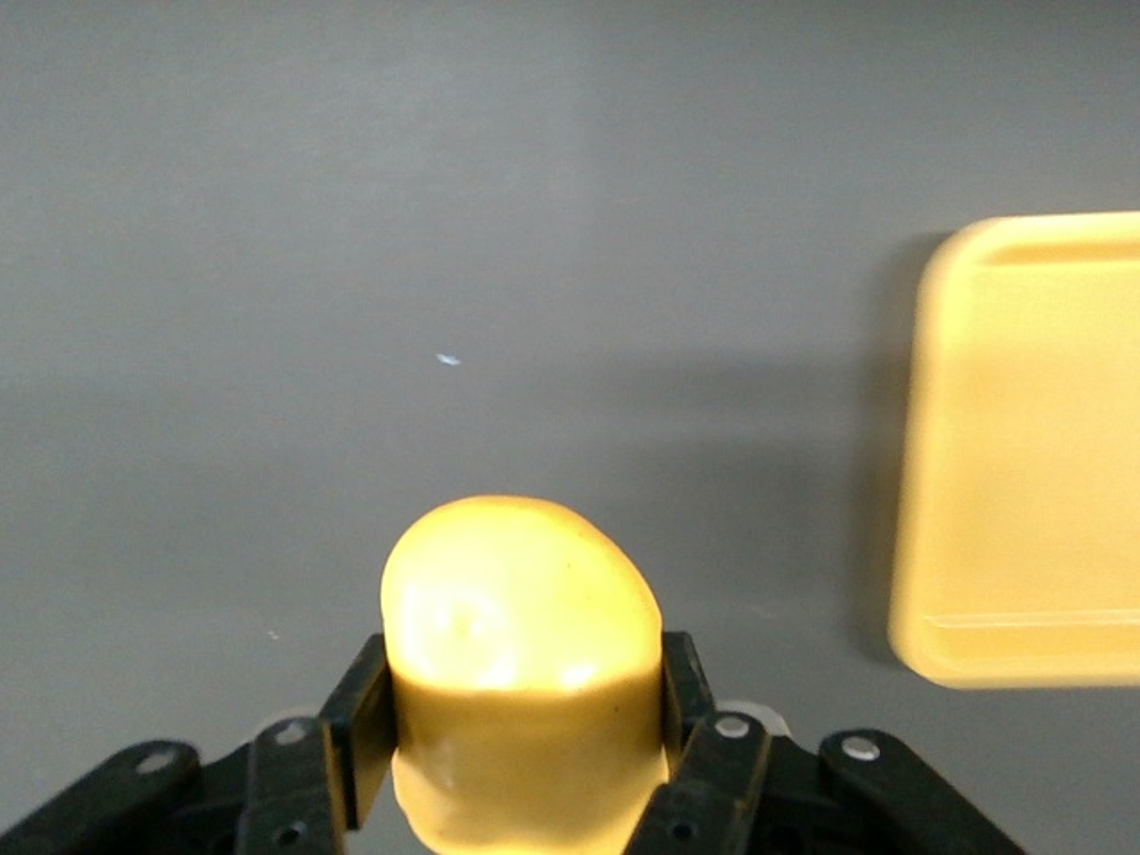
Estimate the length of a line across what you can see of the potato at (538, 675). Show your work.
Physical size ≈ 5.5 cm
Endpoints: (393, 685), (661, 667)
Size in pixels = √((661 - 393)² + (685 - 667)²) = 269 px
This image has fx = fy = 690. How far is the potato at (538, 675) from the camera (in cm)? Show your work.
Distance = focal length · physical size / size in pixels = 690 · 5.5 / 269 = 14.1 cm
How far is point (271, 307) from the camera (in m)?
0.375
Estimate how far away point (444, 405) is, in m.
0.389
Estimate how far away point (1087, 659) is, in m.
0.401
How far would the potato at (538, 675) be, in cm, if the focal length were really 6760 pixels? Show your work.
Distance = focal length · physical size / size in pixels = 6760 · 5.5 / 269 = 138.2 cm
